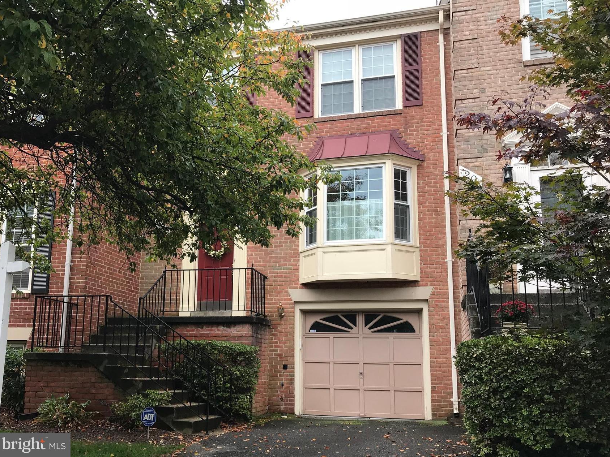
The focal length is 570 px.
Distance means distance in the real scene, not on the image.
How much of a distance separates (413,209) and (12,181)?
25.2 feet

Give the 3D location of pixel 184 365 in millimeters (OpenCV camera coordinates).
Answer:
(-2223, 2517, 10570)

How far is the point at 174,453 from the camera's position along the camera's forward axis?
25.5ft

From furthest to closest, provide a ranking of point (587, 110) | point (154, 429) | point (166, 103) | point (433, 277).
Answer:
point (433, 277) → point (154, 429) → point (166, 103) → point (587, 110)

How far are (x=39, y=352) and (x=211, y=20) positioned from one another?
272 inches

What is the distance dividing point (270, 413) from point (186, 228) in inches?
228

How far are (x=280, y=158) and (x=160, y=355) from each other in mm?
4848

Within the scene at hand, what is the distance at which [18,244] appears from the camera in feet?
31.4

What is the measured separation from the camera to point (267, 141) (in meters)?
8.92

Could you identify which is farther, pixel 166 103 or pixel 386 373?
pixel 386 373

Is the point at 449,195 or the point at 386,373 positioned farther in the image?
the point at 386,373

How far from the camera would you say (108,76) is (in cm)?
627

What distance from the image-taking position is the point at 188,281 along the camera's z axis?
12.8m

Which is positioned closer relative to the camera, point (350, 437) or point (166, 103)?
point (166, 103)

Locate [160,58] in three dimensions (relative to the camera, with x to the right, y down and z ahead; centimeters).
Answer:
(-145, -171, 576)

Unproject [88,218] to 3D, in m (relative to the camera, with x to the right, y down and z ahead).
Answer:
(-3.48, -0.16, 9.22)

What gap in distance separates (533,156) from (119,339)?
902 centimetres

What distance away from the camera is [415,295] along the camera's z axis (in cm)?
1187

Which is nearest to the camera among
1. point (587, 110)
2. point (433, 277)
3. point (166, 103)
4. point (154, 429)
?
point (587, 110)

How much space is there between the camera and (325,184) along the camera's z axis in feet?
29.6

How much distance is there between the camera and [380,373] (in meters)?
12.0

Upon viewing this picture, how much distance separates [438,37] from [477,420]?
360 inches

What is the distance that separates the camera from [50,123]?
22.7ft
